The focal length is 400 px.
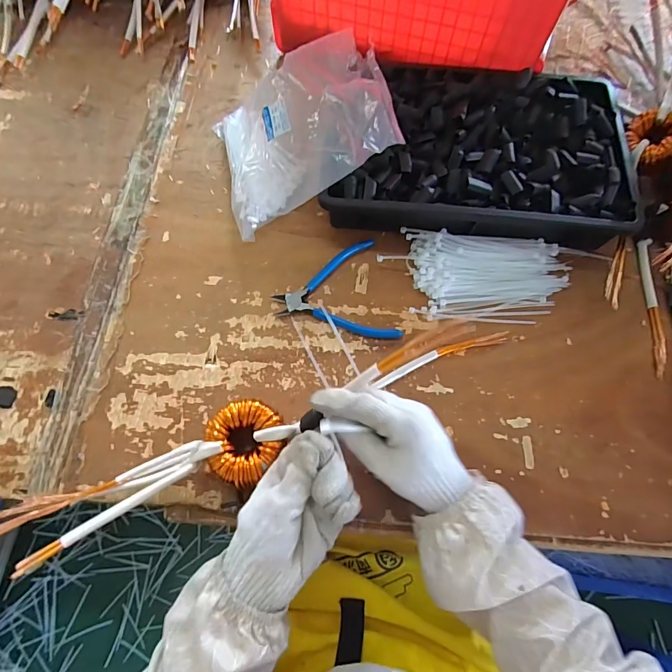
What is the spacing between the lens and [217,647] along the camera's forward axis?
0.275 meters

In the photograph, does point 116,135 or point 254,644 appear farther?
point 116,135

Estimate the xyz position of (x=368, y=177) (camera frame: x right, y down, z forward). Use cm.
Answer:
(3.8, -18.5, 46.4)

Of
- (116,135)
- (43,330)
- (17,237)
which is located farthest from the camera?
(116,135)

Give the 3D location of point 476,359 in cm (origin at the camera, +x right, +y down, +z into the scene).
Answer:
(15.9, 2.7, 45.0)

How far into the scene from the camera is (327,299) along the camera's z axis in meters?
0.475

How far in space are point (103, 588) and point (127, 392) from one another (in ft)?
2.894

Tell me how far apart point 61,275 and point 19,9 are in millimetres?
511

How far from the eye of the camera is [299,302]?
18.20 inches

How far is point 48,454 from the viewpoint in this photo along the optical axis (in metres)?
0.397

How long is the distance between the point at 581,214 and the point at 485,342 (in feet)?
0.595

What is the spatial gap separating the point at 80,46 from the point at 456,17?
1.873 feet

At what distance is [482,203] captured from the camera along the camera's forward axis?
0.469 metres

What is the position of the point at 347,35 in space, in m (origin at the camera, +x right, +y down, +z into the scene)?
(0.014, -0.365, 0.485)

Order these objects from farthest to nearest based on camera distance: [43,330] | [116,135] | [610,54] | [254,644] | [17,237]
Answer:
[610,54] → [116,135] → [17,237] → [43,330] → [254,644]

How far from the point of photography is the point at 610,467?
411 mm

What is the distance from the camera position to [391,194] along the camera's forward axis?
468mm

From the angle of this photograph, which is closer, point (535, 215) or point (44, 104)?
point (535, 215)

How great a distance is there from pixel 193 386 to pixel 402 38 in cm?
53.9

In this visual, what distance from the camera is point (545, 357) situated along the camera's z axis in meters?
0.451

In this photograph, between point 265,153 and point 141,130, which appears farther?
point 141,130

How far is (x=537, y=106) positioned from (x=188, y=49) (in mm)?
528

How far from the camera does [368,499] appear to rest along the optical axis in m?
0.395
